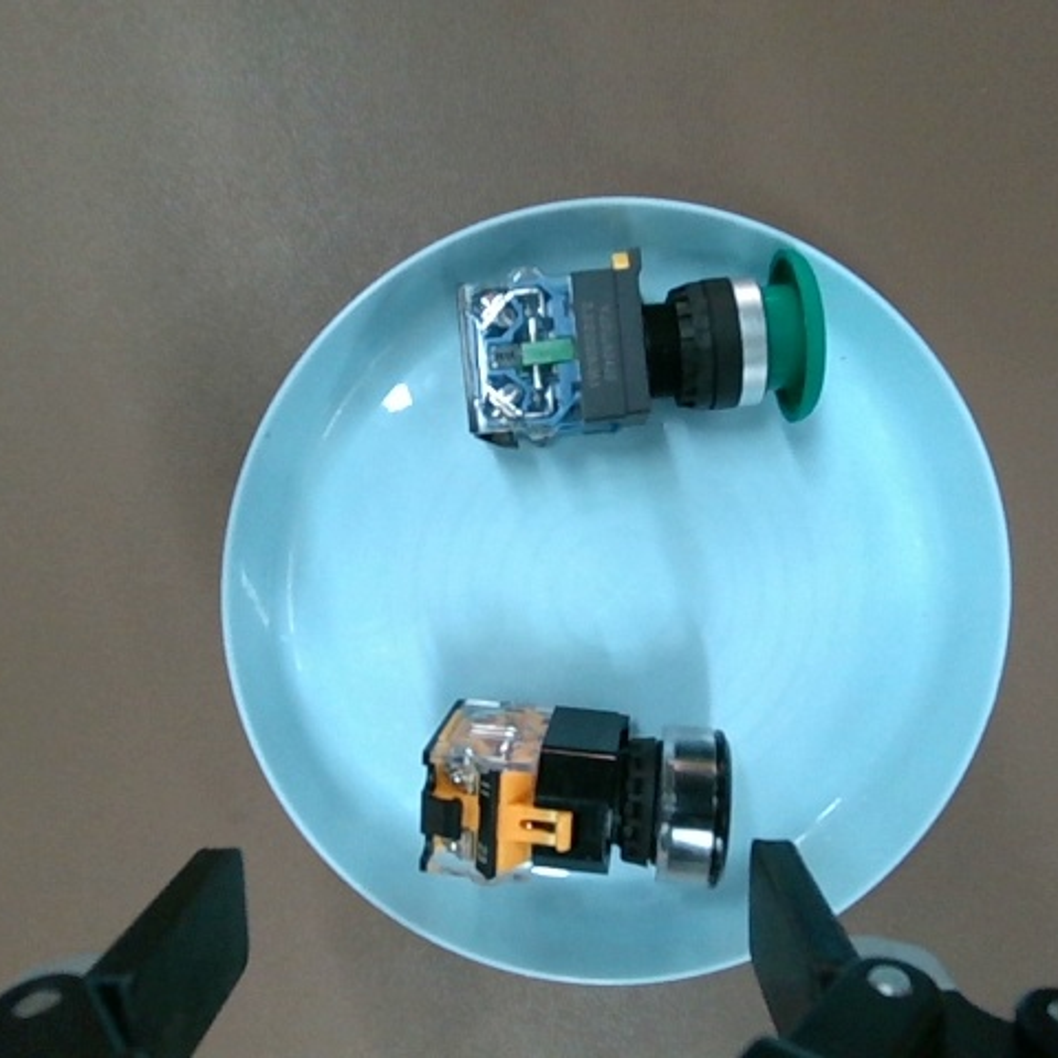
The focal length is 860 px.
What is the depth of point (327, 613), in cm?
21.0
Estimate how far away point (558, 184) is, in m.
0.210
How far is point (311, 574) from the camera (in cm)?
20.9
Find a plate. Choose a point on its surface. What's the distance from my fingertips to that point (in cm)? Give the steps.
Where the fingertips would meet: at (502, 861), depth ≈ 16.4 cm
Plate: at (772, 583), depth ≈ 21.4 cm
Forward = object depth - fingertip depth = 21.4 - 16.4 = 5.0 cm
Right of the fingertips ≈ 6.5 cm
Down from the fingertips ≈ -5.1 cm
Total distance = sqrt(forward^2 + right^2 + down^2) = sqrt(5.0^2 + 6.5^2 + (-5.1)^2) = 9.7 cm
